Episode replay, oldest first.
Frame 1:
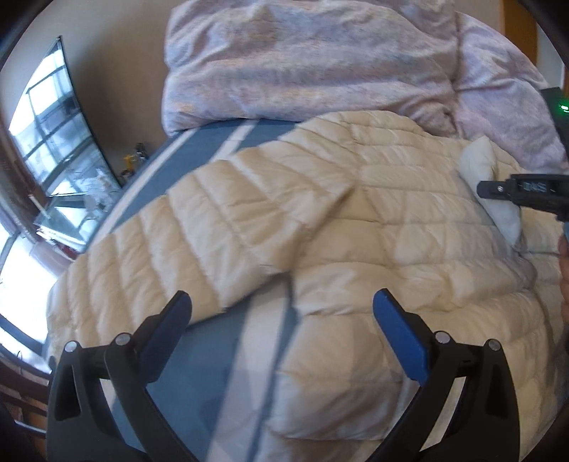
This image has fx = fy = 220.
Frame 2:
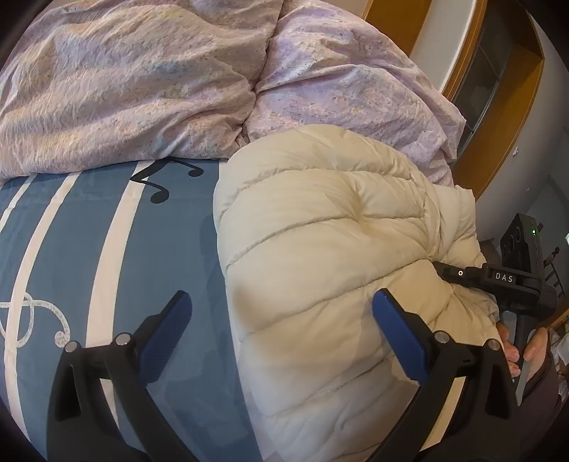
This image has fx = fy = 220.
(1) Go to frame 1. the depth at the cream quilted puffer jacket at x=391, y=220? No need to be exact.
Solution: Approx. 0.19 m.
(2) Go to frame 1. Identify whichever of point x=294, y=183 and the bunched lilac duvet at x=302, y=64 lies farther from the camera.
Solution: The bunched lilac duvet at x=302, y=64.
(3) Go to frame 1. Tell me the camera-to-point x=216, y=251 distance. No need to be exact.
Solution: Approx. 0.17 m.
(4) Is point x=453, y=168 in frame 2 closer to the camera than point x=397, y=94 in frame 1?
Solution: No.
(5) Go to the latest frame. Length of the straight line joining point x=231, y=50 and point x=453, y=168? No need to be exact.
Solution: Approx. 1.70 m.
